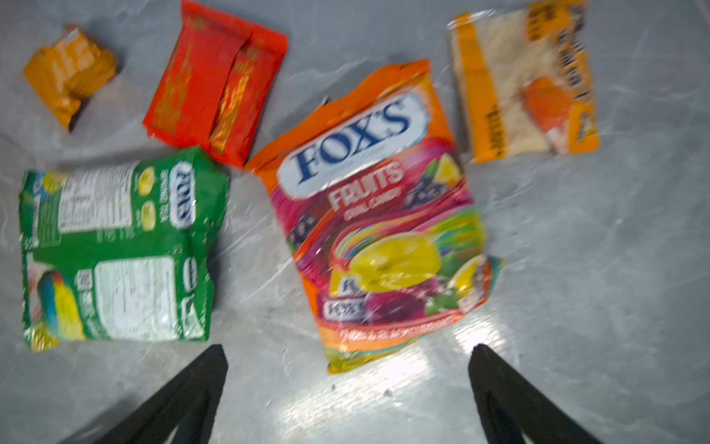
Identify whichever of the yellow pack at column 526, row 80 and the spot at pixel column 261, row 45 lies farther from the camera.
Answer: The spot at pixel column 261, row 45 lies farther out.
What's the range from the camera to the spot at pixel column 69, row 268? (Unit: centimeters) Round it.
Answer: About 18 centimeters from the camera.
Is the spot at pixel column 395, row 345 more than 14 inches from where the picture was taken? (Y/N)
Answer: N
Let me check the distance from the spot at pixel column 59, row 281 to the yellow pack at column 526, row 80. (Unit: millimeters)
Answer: 342 millimeters
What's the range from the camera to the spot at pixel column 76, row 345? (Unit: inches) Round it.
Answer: Roughly 9 inches.
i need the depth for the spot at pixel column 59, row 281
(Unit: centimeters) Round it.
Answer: The camera is 18 centimeters from the spot at pixel column 59, row 281.
